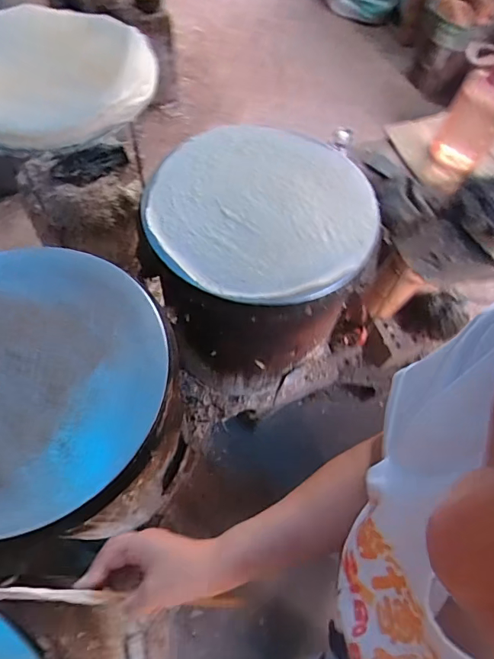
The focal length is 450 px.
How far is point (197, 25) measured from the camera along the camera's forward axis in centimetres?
240.5

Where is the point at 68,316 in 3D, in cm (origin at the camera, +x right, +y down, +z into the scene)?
(-23.6, -1.7, 59.3)

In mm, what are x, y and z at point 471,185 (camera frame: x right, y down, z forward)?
(453, -290, 906)

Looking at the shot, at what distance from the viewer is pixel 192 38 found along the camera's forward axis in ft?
7.666

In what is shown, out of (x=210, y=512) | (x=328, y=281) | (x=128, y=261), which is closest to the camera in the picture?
(x=328, y=281)

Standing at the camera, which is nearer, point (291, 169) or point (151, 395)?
point (151, 395)

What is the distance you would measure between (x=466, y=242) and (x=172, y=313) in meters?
0.572

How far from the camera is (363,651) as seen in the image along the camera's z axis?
0.316m

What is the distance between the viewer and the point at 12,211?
1786 millimetres

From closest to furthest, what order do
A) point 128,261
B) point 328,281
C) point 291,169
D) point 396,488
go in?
point 396,488
point 328,281
point 291,169
point 128,261

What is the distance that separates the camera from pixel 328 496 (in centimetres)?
42.4

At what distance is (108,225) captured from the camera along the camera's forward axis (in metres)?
1.028

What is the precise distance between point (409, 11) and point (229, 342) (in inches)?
91.82

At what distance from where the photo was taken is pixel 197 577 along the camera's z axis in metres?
0.402

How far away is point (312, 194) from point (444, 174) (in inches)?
15.33

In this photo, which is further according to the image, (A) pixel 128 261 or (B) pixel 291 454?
(B) pixel 291 454

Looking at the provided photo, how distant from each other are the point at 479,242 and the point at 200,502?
3.303 ft

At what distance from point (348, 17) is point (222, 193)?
7.356 feet

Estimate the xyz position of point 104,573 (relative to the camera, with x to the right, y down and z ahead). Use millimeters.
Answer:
(-135, 230, 423)

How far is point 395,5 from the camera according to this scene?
226.2cm

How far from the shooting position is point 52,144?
0.776 metres

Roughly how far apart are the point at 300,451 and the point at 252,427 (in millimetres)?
176

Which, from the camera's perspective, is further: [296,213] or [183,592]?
[296,213]
